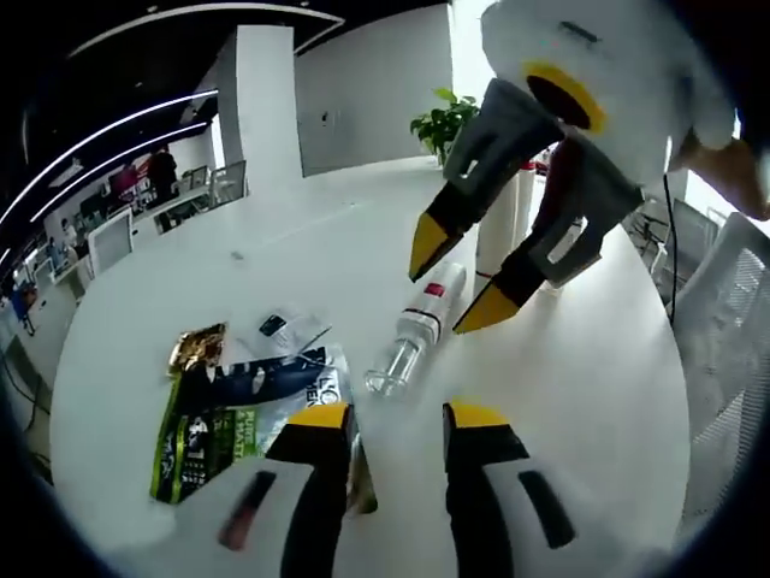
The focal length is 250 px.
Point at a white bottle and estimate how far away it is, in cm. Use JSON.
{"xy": [424, 322], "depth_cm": 16.8}
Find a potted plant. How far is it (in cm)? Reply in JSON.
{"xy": [437, 127], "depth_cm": 82.3}
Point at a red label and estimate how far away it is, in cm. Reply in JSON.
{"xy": [434, 289], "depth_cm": 19.4}
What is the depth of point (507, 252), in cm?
18.8
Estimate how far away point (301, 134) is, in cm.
311.0
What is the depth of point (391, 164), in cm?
112.2
